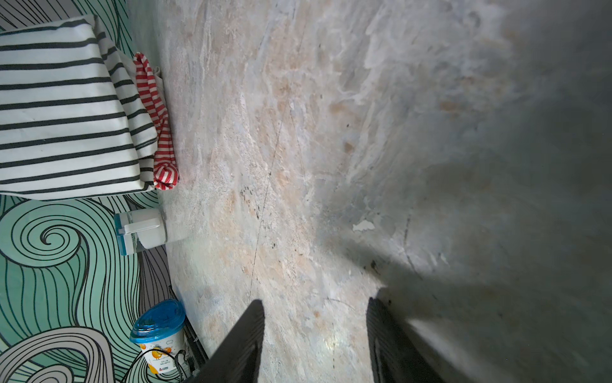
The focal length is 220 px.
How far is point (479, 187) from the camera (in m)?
0.063
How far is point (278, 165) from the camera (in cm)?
13.5
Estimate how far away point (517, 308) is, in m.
0.061
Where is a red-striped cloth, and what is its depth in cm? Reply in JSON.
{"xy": [164, 162], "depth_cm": 31.7}
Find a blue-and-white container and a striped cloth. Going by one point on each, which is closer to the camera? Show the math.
Blue-and-white container: pixel (158, 333), depth ≈ 41.5 cm
Striped cloth: pixel (79, 134), depth ≈ 25.7 cm
Depths: 25.7 < 41.5
Answer: striped cloth
